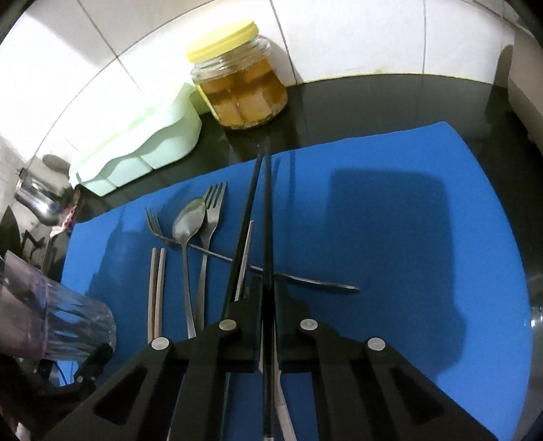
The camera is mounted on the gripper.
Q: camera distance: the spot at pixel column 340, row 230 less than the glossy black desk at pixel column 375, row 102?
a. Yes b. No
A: a
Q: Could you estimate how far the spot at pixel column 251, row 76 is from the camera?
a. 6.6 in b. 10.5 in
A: a
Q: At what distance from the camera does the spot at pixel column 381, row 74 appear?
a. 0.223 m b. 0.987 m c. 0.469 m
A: a
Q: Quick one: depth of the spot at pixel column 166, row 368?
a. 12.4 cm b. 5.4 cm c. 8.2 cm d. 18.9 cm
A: b
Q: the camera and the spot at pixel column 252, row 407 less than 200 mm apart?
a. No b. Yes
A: b
